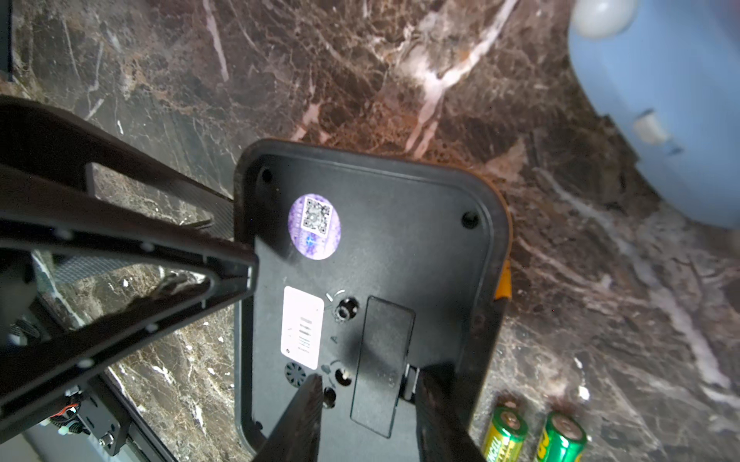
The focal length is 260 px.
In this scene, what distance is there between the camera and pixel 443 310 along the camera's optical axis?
0.274 feet

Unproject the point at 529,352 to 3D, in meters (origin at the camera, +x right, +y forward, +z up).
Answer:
(0.071, 0.112, -0.047)

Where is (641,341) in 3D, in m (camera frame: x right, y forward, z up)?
(0.103, 0.096, -0.036)

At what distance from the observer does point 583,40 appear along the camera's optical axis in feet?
0.224

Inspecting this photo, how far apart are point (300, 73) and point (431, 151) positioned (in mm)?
73

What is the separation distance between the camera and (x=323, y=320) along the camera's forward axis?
0.343 ft

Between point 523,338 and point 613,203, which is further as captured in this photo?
point 523,338

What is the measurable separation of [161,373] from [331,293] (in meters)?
0.238

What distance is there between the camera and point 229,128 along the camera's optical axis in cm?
14.9

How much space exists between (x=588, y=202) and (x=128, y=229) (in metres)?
0.145

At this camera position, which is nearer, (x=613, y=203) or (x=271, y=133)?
(x=613, y=203)

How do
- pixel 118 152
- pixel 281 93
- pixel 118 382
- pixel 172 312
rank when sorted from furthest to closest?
1. pixel 118 382
2. pixel 281 93
3. pixel 118 152
4. pixel 172 312

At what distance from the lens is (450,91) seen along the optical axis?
103 millimetres

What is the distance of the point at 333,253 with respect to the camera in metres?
0.096

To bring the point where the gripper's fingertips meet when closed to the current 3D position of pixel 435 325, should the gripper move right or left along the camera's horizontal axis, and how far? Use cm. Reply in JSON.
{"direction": "right", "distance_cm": 2.2}

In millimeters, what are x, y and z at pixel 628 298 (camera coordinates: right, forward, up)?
(97, 95, -21)

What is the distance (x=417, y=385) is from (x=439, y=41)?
0.122 m

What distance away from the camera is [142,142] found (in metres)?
0.180

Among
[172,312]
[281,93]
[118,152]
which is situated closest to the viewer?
[172,312]

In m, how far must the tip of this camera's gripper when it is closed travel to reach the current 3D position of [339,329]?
0.021

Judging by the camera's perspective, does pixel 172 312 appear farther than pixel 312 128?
No

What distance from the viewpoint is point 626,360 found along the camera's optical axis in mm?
99

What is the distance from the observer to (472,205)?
2.89 inches

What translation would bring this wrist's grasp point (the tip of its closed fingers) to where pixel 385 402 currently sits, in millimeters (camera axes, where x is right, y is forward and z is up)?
(7, 6, -9)

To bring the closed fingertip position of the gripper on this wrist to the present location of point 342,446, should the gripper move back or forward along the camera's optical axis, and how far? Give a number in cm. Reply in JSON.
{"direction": "forward", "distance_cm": 1.9}

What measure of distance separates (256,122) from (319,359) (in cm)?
11.8

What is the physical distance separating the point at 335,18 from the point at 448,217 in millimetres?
100
